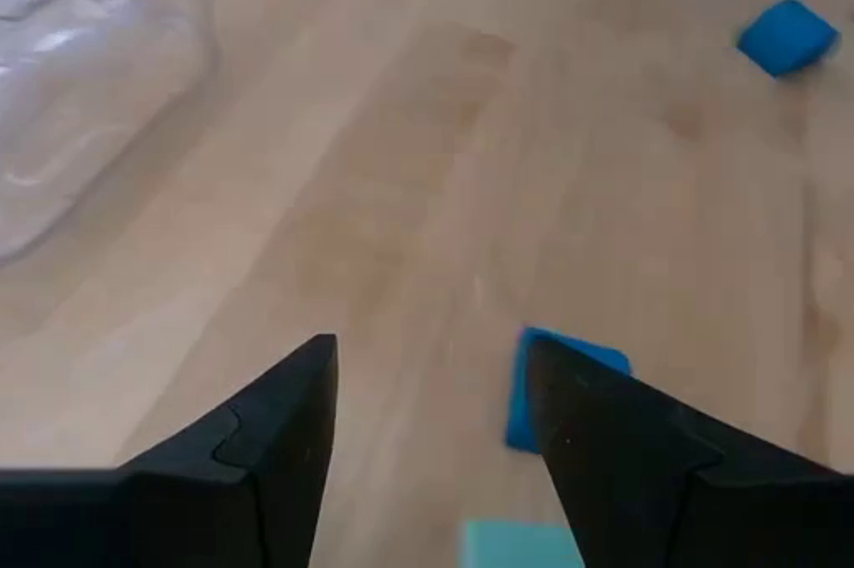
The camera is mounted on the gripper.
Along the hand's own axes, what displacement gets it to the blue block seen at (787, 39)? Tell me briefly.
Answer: It's 18.7 cm to the right, 7.3 cm up and 18.6 cm forward.
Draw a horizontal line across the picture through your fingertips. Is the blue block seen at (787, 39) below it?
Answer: No.
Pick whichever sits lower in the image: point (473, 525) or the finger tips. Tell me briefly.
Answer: In the image, point (473, 525) appears lower than the finger tips.
